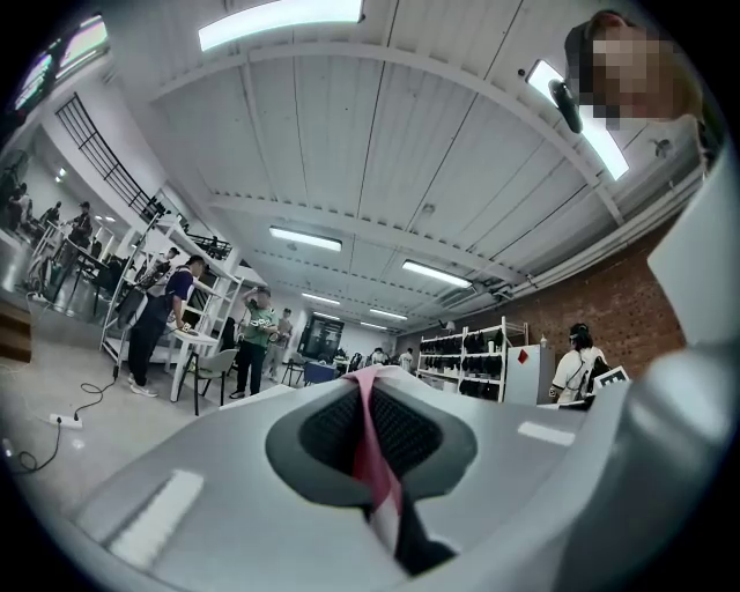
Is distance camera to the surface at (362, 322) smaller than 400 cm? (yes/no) No
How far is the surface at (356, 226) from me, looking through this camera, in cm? Around 246.0 cm.
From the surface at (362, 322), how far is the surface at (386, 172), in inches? About 191.5 in apart.
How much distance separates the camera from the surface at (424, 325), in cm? Roughly 554.8 cm from the viewpoint.
